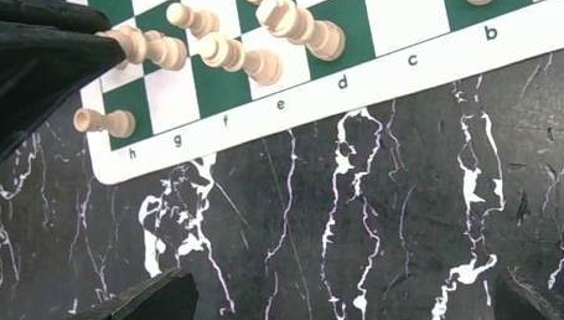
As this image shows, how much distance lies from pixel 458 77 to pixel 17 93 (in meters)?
0.183

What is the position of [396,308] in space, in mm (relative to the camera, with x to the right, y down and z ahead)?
(54, 71, 247)

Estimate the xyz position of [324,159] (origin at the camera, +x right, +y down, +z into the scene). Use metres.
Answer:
(0.022, 0.000, 0.274)

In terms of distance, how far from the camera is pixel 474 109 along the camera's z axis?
0.232 m

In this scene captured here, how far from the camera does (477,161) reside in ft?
0.753

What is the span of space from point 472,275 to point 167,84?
206 millimetres

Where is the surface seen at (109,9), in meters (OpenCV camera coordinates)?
(-0.104, -0.091, 0.363)

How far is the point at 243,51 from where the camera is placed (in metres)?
0.265

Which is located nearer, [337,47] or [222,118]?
[337,47]

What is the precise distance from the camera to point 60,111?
389mm

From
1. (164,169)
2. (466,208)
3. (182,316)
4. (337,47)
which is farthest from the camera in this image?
(164,169)

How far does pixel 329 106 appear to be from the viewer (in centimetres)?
27.3

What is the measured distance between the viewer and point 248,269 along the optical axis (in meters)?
0.297

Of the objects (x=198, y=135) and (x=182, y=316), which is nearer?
(x=182, y=316)

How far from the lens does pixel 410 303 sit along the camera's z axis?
0.799 ft

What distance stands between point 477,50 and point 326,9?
8.1 centimetres

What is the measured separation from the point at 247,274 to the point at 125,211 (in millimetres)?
98

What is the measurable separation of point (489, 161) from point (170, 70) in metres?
0.194

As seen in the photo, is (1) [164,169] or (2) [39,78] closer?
(2) [39,78]

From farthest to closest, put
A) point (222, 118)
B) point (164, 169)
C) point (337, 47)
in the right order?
point (164, 169) → point (222, 118) → point (337, 47)

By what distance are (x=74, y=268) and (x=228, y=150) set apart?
0.491ft

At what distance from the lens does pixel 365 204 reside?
260 millimetres

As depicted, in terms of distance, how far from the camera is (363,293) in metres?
0.257
